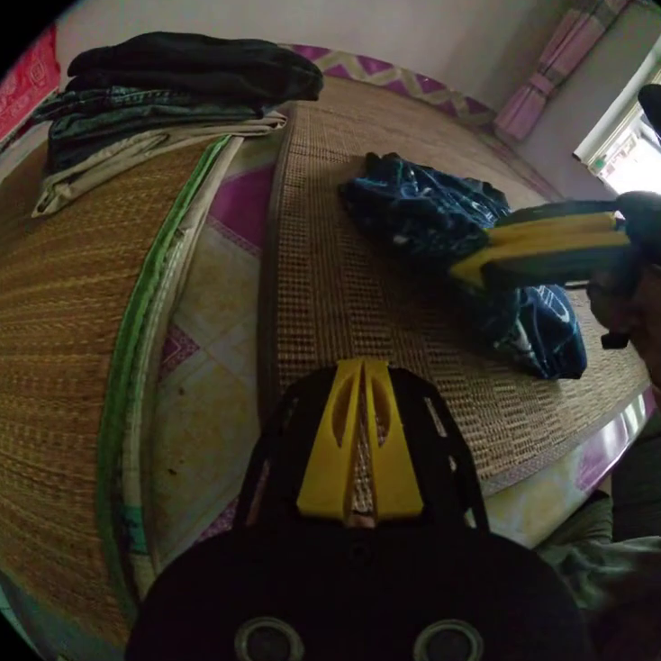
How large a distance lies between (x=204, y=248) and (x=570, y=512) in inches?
21.39

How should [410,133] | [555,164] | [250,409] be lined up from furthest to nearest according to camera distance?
[555,164] > [410,133] > [250,409]

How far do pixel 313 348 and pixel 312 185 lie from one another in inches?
9.90

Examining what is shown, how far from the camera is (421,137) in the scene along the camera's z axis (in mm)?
655

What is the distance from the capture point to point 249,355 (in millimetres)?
207

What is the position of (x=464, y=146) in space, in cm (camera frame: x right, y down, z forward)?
(49.9, -76.5, 78.2)

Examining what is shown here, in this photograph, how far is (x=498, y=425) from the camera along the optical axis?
203 millimetres

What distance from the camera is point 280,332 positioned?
207mm

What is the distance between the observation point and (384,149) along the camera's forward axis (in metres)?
0.481

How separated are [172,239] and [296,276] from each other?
0.135 m

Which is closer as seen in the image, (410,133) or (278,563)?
(278,563)

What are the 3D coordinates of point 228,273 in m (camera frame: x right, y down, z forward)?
(-0.104, -0.058, 0.246)

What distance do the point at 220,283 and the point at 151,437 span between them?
5.90 inches

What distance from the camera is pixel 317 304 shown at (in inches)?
8.99

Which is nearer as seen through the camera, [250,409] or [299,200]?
[250,409]

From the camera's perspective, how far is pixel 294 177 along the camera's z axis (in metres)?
0.331

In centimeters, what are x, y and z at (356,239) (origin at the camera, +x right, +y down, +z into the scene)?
(2.8, -10.8, 28.8)

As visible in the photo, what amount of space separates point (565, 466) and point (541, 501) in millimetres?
68

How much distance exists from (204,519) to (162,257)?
222 mm

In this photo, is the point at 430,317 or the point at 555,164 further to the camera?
the point at 555,164

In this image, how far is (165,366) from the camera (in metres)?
0.187

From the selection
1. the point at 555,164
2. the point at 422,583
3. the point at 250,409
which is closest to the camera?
the point at 422,583

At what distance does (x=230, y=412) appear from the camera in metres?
0.180
